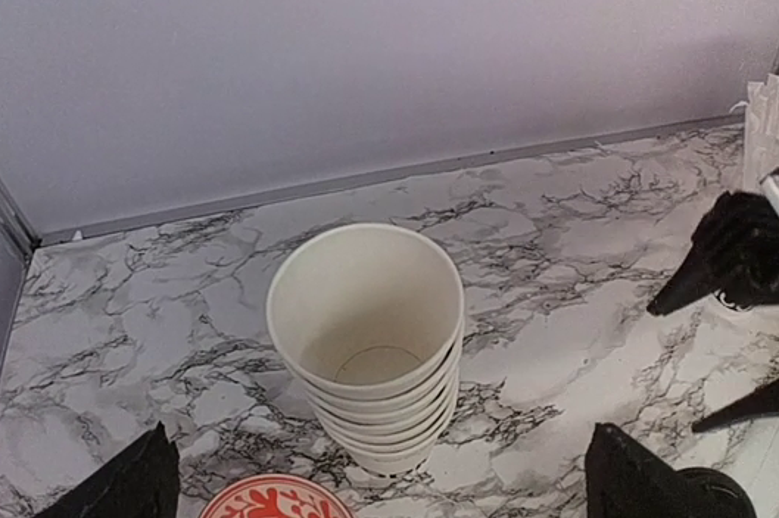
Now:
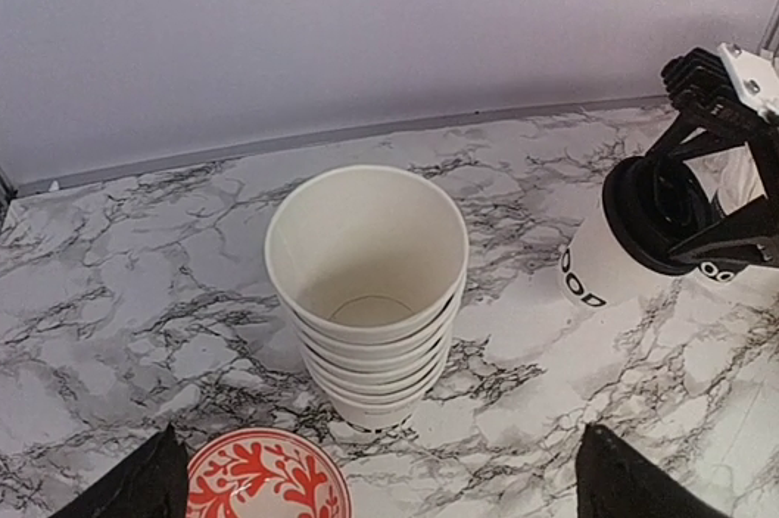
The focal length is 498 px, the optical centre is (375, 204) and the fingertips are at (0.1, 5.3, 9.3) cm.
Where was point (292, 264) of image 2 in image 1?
[295, 323]
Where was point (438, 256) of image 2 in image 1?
[437, 309]
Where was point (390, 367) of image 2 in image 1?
[396, 418]
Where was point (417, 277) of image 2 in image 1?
[420, 328]
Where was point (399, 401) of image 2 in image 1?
[410, 448]
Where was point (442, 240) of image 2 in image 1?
[440, 293]
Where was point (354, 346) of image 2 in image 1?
[357, 402]
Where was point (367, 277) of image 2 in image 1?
[372, 330]
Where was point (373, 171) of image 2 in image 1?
[370, 229]
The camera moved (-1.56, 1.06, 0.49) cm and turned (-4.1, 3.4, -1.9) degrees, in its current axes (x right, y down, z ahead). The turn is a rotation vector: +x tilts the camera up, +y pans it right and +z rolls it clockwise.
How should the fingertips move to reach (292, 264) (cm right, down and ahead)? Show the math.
Same point in image 1: (295, 323)
Lens distortion: small
With the camera's turn undone = (295, 323) rotated by (4.1, -3.4, 1.9) degrees = (262, 284)
Shift in x = 262 - 292 = -30 px
Pixels from centre = 262 - 375 = -113 px
Depth = (focal length * move right - pixels from centre * move ahead) / shift = (498 * (-1.56) - (-113) * 0.49) / (-30) = (-776.88 - (-55.37)) / (-30) = -721.51 / (-30) = 24.1 cm
Right of the camera = (x - centre x) * depth / focal length = (292 - 375) * 24.1 / 498 = -4.0 cm
Down from the camera = (y - centre y) * depth / focal length = (264 - 204) * 24.1 / 498 = 2.9 cm
From the fingertips = (right, down, depth) - fingertips = (-4.0, 2.9, 24.1) - (0.1, 5.3, 9.3) = (-4.1, -2.4, 14.8) cm
Between the fingers? no
